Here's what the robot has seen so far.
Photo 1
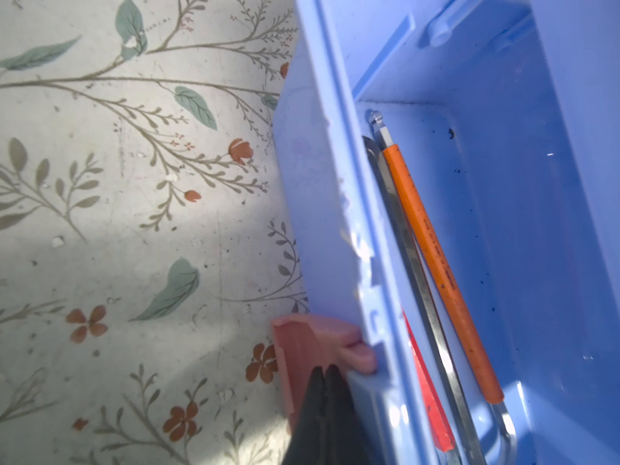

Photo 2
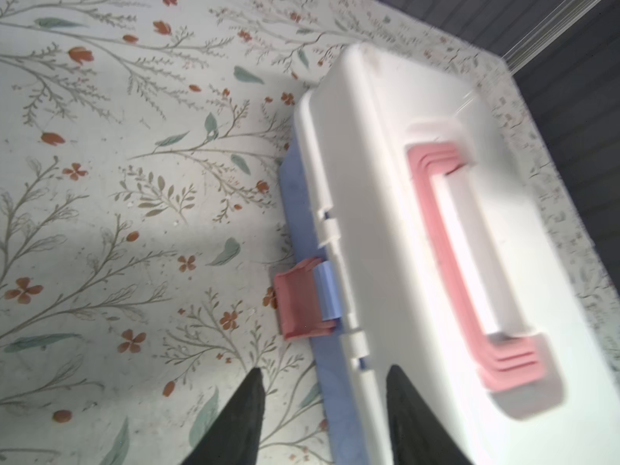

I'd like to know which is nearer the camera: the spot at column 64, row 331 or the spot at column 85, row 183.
spot at column 64, row 331
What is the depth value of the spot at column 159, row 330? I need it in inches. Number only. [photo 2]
7.0
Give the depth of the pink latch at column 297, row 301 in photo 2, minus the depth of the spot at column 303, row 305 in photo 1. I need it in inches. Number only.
2.3
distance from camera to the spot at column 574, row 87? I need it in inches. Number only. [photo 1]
2.9
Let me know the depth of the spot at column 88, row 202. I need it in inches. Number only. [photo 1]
4.3
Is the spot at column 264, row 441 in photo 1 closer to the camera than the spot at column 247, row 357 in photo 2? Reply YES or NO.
YES
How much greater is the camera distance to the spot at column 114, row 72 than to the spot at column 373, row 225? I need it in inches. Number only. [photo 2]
3.6
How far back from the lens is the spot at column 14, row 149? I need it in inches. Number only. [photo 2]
7.1
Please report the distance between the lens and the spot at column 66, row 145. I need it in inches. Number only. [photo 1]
4.3
